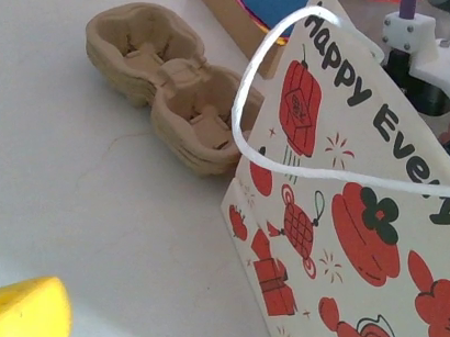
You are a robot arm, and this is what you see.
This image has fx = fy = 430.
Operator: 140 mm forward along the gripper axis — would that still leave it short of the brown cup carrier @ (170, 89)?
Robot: yes
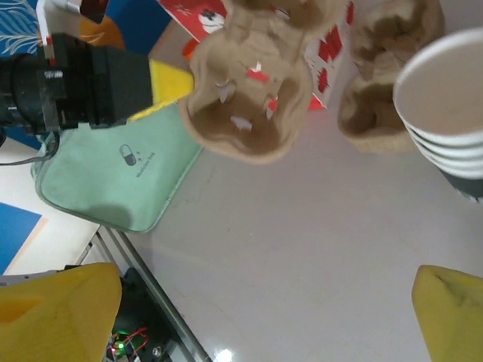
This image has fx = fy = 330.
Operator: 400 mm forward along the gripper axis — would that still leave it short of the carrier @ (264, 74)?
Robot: no
